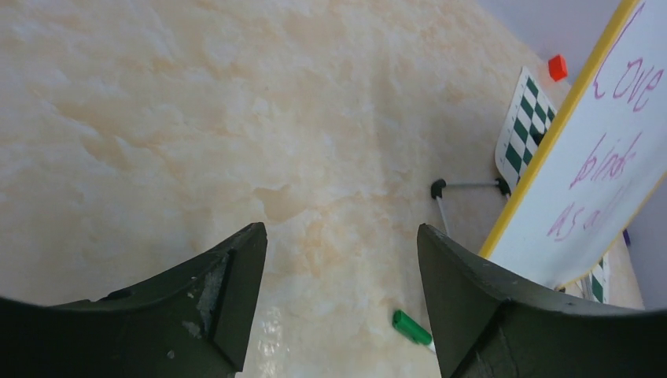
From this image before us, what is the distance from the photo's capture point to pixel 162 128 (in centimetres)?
21.9

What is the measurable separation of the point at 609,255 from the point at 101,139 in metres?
0.781

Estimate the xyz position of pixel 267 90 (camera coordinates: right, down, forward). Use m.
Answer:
(-0.059, -0.080, 0.276)

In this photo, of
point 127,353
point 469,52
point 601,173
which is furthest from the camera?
point 469,52

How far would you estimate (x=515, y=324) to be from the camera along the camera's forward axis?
0.208 ft

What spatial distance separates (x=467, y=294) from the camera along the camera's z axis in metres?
0.085

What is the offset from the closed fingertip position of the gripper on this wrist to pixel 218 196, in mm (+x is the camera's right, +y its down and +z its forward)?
(-81, -14, 78)

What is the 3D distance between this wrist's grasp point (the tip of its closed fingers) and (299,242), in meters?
0.111

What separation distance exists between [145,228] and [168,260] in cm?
2.3

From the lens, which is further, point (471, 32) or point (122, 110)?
point (471, 32)

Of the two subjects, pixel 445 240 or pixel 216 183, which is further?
pixel 216 183

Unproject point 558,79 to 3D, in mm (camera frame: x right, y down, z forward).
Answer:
(481, -240, 736)

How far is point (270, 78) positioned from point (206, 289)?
233 mm

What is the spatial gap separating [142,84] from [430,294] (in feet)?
0.711

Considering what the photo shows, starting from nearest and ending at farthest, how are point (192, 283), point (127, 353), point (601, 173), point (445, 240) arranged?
1. point (127, 353)
2. point (192, 283)
3. point (445, 240)
4. point (601, 173)

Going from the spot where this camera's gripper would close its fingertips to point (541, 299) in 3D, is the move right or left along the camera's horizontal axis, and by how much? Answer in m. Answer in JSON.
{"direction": "right", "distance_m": 0.047}

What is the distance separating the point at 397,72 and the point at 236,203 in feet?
0.838

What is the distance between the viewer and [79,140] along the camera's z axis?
0.624ft

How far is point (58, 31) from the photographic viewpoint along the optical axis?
0.200m

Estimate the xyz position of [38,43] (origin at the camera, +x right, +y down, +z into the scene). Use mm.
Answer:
(-172, -83, 192)

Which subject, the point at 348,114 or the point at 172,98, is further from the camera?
the point at 348,114

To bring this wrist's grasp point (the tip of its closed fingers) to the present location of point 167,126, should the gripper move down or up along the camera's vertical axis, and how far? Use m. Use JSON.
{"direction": "up", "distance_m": 0.060}

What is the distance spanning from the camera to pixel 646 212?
726 millimetres

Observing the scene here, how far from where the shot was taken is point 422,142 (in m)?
0.381

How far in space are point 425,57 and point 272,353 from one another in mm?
385

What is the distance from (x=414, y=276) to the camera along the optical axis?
31.3 centimetres

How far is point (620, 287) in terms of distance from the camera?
0.608 m
